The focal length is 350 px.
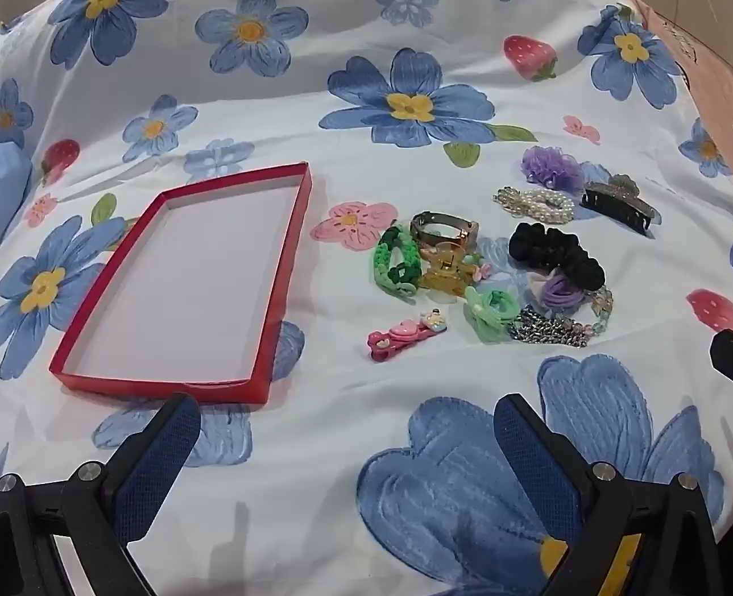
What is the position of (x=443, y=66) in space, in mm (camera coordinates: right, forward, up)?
(142, 510, 406)

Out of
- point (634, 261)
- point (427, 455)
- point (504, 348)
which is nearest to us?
point (427, 455)

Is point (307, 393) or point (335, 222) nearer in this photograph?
point (307, 393)

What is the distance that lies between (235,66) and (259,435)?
0.54m

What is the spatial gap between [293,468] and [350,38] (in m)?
0.60

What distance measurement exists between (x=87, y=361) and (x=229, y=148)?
0.35 m

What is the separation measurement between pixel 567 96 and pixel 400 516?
2.307ft

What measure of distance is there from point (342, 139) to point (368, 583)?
1.569 ft

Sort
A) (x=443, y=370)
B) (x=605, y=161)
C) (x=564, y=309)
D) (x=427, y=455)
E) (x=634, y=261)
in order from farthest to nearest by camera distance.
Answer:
(x=605, y=161) → (x=634, y=261) → (x=564, y=309) → (x=443, y=370) → (x=427, y=455)

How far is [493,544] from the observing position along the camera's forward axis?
135mm

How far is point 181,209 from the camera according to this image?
1.289 feet

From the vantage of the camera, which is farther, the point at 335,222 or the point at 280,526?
the point at 335,222

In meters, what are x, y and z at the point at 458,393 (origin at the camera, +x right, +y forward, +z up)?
(0.052, 0.187, -0.053)

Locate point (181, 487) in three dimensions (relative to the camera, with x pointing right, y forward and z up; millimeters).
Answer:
(-102, 156, -107)

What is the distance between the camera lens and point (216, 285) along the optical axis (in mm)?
294

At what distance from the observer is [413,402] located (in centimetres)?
19.1

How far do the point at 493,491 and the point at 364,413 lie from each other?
8.5 centimetres

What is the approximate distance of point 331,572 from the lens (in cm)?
13.0

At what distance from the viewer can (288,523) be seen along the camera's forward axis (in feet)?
0.48

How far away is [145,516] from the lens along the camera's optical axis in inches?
2.48

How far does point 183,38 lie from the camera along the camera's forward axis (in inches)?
15.36

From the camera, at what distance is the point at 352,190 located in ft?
1.22

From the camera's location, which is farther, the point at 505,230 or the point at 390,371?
the point at 505,230
